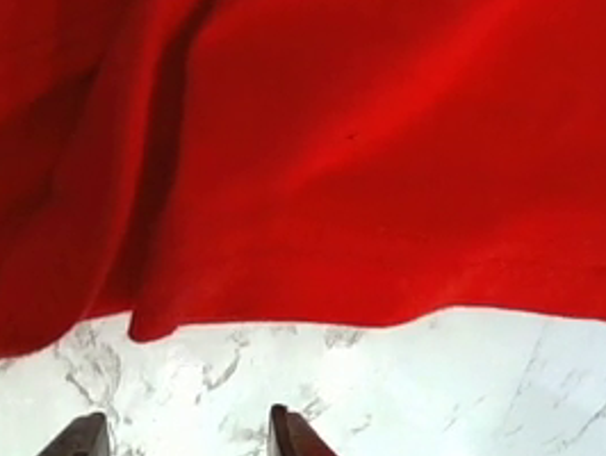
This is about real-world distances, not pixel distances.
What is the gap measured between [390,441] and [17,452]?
114 mm

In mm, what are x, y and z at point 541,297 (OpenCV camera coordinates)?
(53, 16, 209)

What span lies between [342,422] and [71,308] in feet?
0.379

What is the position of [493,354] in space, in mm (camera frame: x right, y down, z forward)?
(53, 36, 259)

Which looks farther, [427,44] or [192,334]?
[192,334]

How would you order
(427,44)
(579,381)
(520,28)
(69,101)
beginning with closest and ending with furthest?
1. (69,101)
2. (427,44)
3. (520,28)
4. (579,381)

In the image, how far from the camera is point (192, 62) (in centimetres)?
13.7

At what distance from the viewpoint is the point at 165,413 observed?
0.192 meters

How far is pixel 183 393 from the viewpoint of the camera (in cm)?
19.3

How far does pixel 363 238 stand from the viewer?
173 mm

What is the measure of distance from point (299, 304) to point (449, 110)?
1.83 inches

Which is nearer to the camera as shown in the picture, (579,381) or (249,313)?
(249,313)

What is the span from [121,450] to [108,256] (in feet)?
0.238

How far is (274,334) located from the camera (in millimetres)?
201

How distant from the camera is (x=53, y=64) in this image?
132 mm

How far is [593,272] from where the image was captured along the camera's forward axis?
0.212 m

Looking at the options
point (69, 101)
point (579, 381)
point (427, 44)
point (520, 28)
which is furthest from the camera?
point (579, 381)

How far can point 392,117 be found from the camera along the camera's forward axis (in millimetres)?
164

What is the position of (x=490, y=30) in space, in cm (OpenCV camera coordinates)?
(3.4, -3.5, 17.3)

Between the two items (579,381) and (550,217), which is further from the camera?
(579,381)

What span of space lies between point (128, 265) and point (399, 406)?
0.120 meters

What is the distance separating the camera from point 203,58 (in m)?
0.139

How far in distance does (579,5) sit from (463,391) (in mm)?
115
